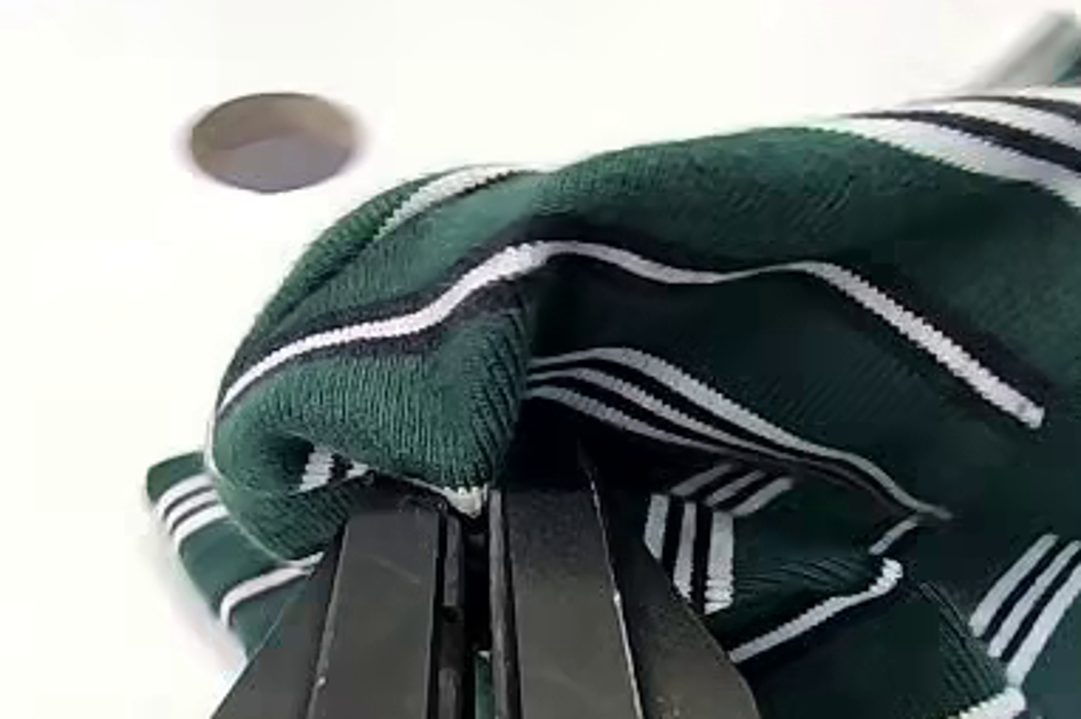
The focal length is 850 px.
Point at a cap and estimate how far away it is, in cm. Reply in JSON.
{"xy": [270, 140], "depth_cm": 28.3}
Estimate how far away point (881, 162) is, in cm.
7.4
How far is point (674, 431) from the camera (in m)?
0.091
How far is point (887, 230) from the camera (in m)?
0.078
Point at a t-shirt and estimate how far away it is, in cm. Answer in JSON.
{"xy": [819, 318], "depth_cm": 8.3}
